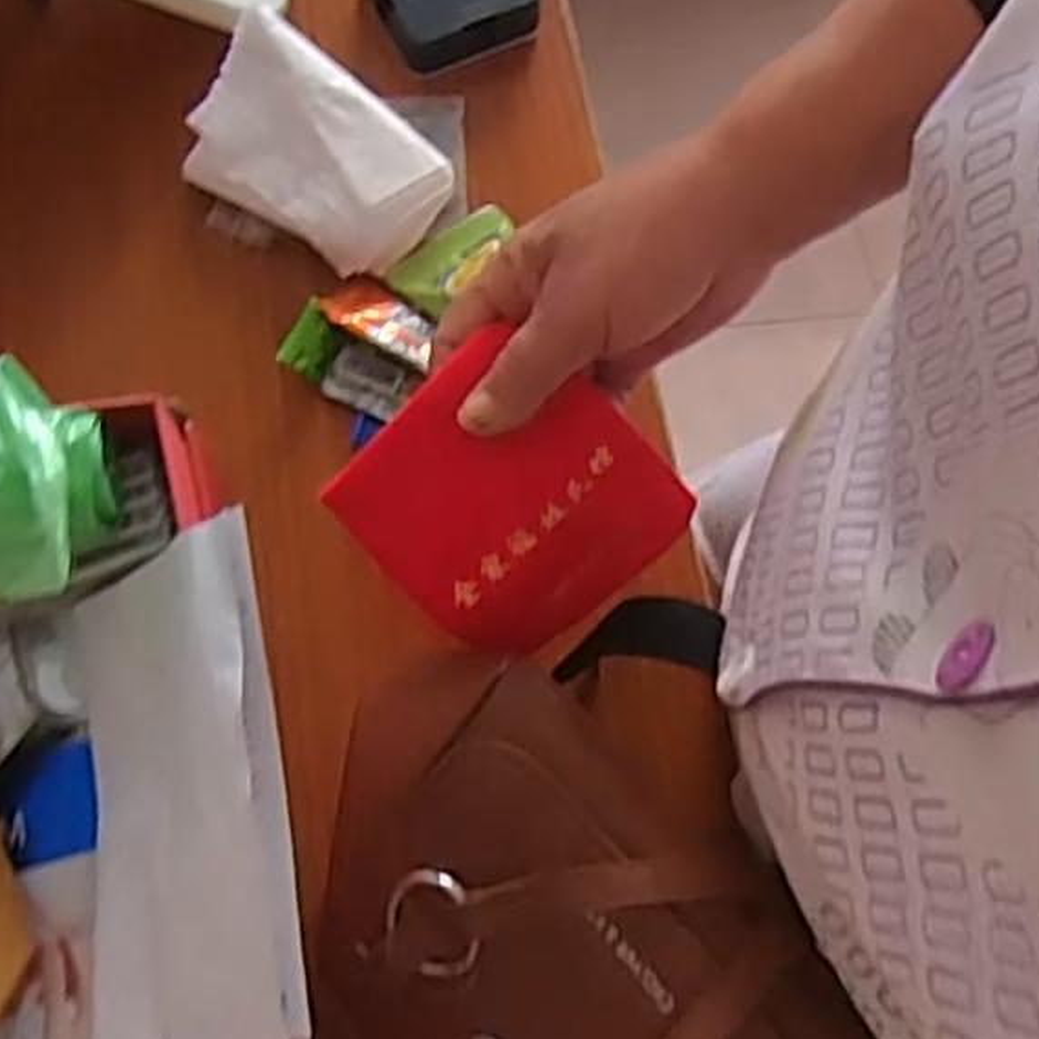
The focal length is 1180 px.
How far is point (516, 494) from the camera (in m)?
0.420
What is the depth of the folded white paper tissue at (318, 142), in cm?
55.3
